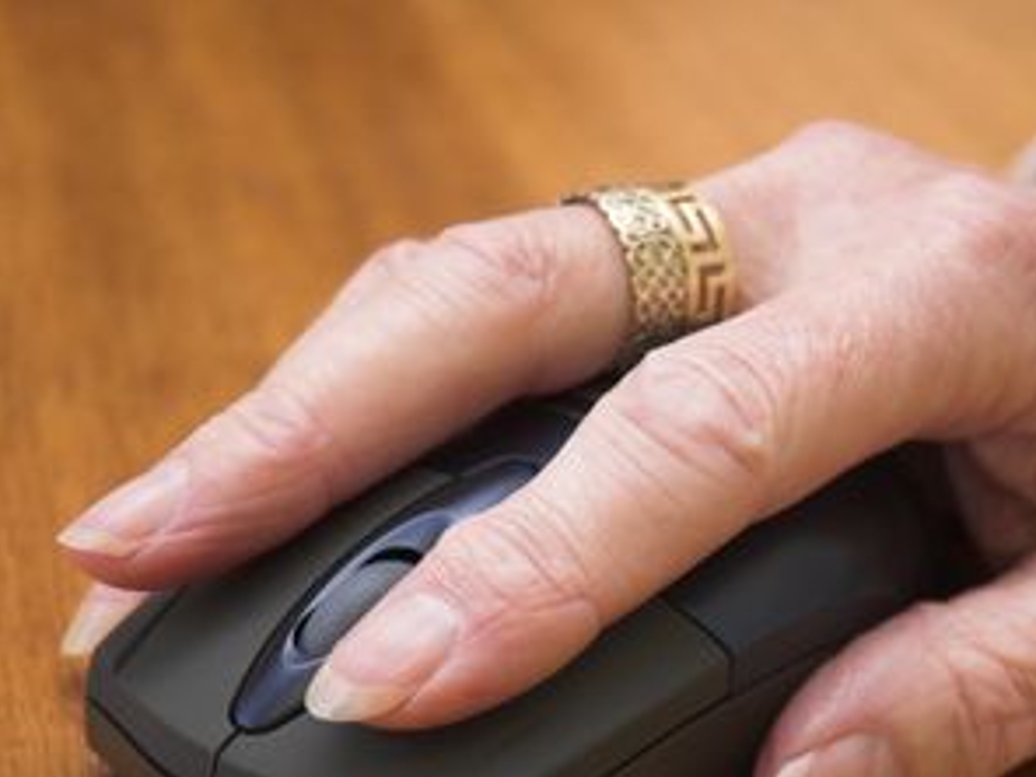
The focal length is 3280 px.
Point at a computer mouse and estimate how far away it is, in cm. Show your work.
Position in the image: (509, 757)
Opposite edges: (110, 764), (929, 589)
Apparent size = √((929 - 110)² + (764 - 589)²) = 837 px
Actual size ≈ 9.6 cm
Distance from the camera = focal length · actual size / apparent size = 3280 · 9.6 / 837 = 37.6 cm
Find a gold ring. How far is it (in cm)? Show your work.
Position in the image: (666, 260)
Opposite edges: (638, 187), (691, 330)
Apparent size = √((691 - 638)² + (330 - 187)²) = 153 px
Actual size ≈ 1.9 cm
Distance from the camera = focal length · actual size / apparent size = 3280 · 1.9 / 153 = 40.7 cm
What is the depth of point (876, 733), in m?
0.392
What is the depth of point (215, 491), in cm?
38.3
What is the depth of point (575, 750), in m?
0.369
